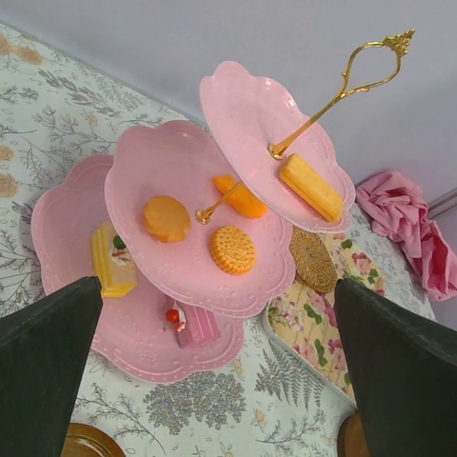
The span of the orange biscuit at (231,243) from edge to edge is 0.047 metres.
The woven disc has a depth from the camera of 0.626 metres.
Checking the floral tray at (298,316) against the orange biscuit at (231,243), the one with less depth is the orange biscuit.
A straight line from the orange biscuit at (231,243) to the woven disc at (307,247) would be 0.280 metres long.
